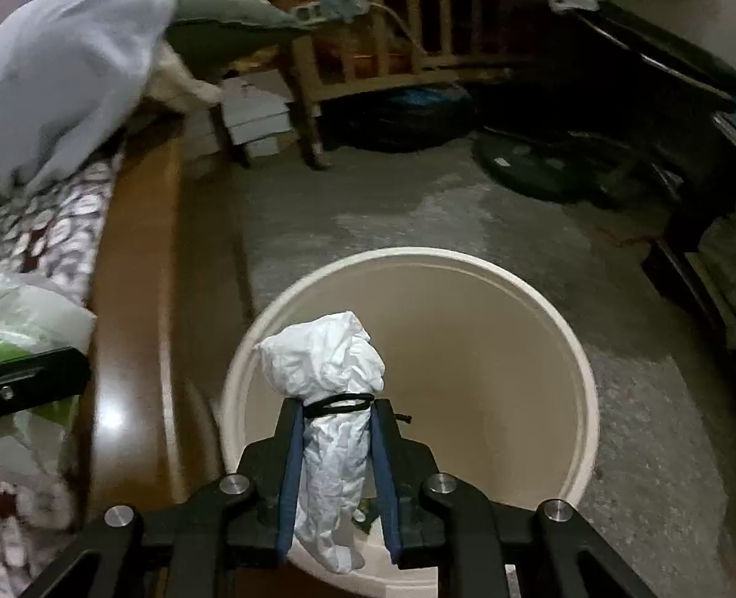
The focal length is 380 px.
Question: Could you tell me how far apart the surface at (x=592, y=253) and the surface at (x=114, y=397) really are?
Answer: Just about 0.927 metres.

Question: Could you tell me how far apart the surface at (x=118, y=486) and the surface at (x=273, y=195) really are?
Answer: Just about 0.910 metres.

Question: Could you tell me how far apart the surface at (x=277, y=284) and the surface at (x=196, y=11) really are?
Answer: Just about 0.570 metres.

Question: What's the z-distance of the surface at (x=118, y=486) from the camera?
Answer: 0.139 metres, roughly.

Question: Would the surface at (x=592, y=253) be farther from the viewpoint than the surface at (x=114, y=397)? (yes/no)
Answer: Yes.

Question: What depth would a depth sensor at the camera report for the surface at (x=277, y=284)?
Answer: 0.787 metres.

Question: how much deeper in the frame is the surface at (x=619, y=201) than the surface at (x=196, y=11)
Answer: 0.582 metres more distance.

